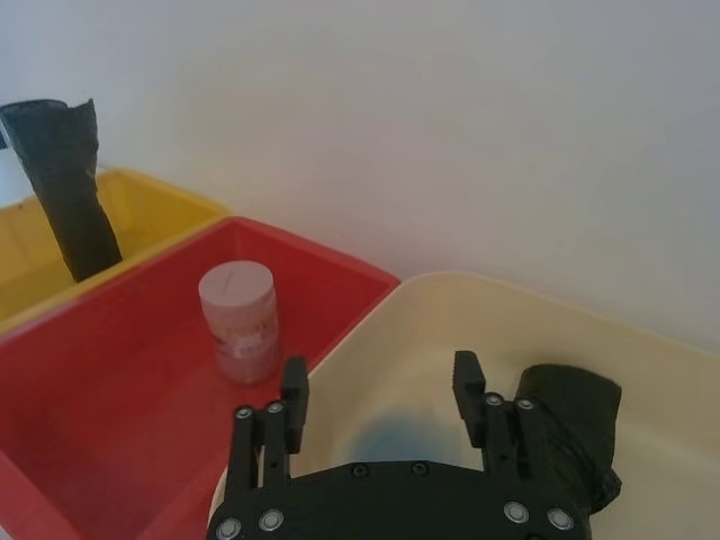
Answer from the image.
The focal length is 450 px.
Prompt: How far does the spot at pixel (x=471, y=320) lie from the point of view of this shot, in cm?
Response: 33.9

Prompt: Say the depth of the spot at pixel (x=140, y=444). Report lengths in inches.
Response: 11.2

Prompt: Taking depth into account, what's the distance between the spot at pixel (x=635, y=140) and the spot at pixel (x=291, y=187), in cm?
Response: 29.9

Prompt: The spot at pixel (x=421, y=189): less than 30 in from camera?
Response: Yes.

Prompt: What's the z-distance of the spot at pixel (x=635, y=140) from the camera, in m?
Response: 0.279

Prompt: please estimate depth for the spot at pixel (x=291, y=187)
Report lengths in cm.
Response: 45.2

